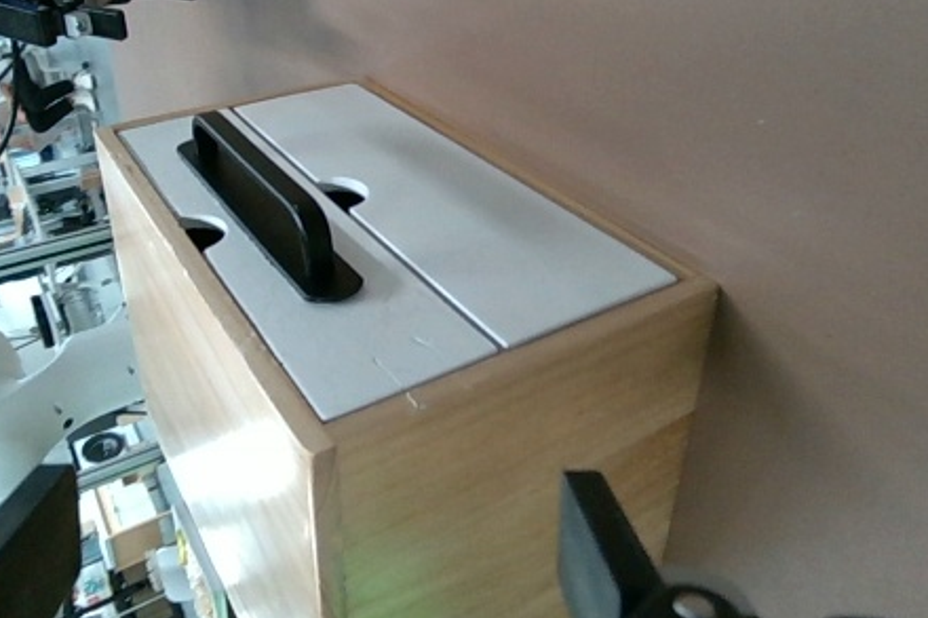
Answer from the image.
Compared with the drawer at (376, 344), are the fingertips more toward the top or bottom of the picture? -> bottom
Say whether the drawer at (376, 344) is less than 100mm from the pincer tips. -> no
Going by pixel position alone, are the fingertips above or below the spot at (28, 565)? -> above
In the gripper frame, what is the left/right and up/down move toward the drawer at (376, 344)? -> 11mm right, 22mm down
